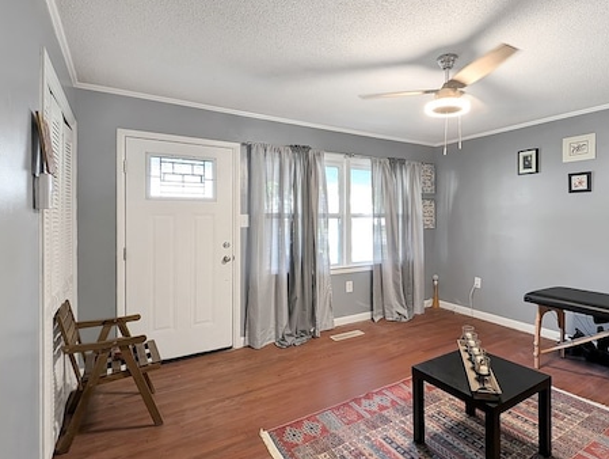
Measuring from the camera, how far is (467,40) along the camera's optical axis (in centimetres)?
196

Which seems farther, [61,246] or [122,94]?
[122,94]

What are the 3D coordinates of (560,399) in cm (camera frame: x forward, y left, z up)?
(239, -186, -123)

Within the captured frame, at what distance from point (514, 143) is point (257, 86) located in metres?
3.03

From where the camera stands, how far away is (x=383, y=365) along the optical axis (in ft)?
10.4

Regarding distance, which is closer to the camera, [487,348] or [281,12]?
[281,12]

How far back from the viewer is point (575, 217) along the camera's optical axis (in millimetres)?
3323

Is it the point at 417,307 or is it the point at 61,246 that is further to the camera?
the point at 417,307

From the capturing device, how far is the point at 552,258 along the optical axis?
354 centimetres

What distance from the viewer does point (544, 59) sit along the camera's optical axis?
2.14m

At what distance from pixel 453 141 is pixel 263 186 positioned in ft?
9.01

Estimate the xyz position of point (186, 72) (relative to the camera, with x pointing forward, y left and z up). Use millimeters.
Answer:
(2745, 855, 1181)

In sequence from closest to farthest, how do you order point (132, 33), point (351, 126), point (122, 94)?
point (132, 33) → point (122, 94) → point (351, 126)

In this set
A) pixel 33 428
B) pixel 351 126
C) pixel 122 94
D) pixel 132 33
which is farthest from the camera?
pixel 351 126

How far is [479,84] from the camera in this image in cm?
264

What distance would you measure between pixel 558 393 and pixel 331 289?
242 cm

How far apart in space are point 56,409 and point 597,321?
3.87 m

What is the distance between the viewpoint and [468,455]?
6.34 feet

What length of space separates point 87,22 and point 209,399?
8.32 feet

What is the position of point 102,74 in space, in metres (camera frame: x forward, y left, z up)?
(2.87, 1.49, 1.19)

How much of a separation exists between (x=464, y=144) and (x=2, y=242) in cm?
467

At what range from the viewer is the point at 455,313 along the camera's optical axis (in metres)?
4.68

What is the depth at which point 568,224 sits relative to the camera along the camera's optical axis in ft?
11.1
